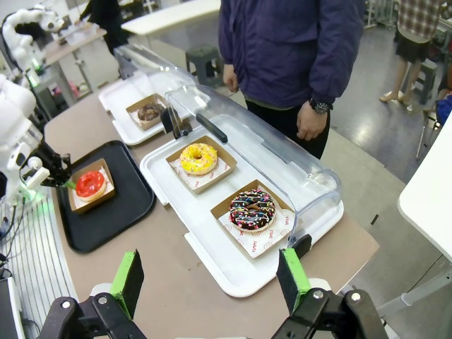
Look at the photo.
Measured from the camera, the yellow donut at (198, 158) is 64 cm away.
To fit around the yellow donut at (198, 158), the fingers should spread 9 cm.
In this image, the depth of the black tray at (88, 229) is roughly 57 cm.
